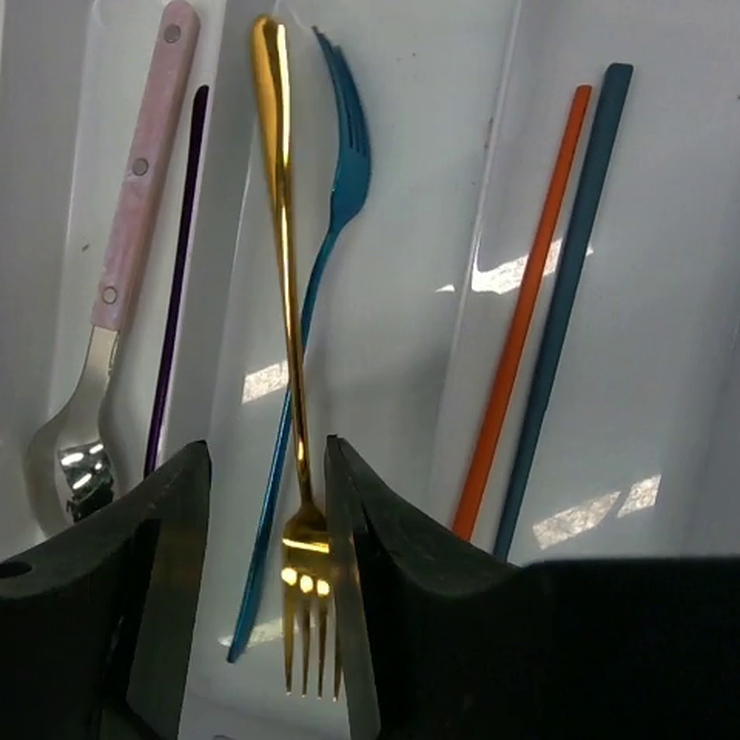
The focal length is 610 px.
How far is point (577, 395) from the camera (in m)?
0.19
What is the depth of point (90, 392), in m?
0.22
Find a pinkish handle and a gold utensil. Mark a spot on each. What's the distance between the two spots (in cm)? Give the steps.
Pinkish handle: pixel (164, 93), depth ≈ 20.8 cm
Gold utensil: pixel (304, 540), depth ≈ 20.3 cm
Offset across the image ≈ 15.9 cm
Depth offset = 20.8 − 20.3 = 0.5 cm
Total distance = √(offset across the image² + depth offset²) = √(15.9² + 0.5²) = 15.9 cm
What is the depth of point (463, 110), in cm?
18.7
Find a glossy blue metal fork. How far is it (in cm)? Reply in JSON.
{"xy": [352, 178], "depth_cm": 19.3}
